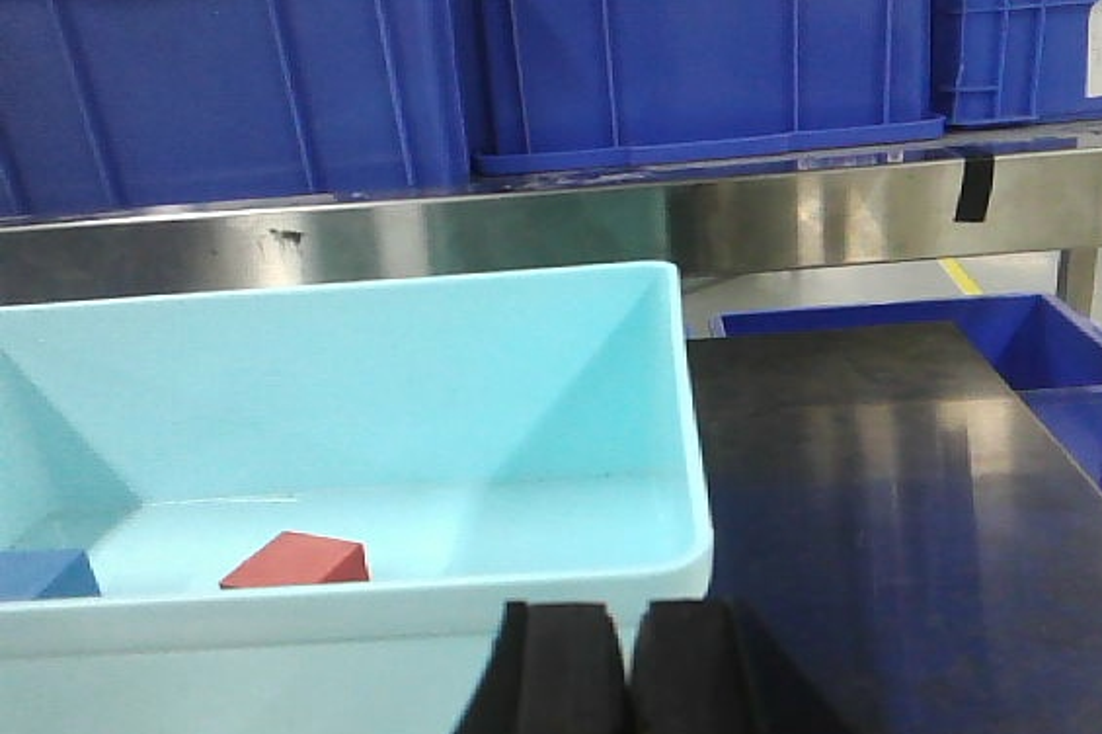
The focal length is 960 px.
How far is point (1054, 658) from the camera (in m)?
0.324
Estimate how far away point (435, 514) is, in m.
0.433
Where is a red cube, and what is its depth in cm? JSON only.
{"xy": [299, 559], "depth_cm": 34.2}
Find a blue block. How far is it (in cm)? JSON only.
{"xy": [43, 574], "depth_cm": 34.7}
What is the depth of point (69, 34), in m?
0.614
